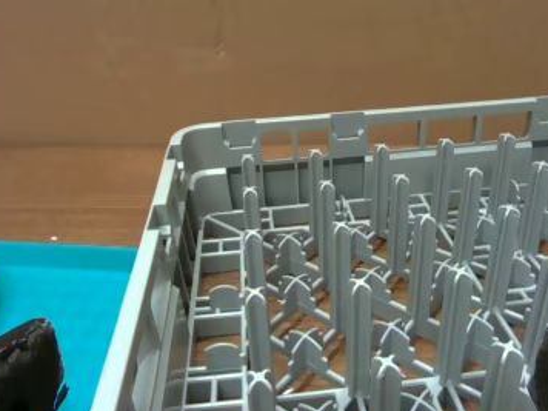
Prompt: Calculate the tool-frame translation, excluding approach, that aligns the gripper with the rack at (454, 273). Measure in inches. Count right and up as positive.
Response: (+3.1, -3.3)

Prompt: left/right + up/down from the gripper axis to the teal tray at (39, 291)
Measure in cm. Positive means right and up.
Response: (-20.5, -18.4)

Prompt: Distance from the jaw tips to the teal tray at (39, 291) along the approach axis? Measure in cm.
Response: 24.3

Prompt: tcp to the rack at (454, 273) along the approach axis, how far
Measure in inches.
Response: 5.3

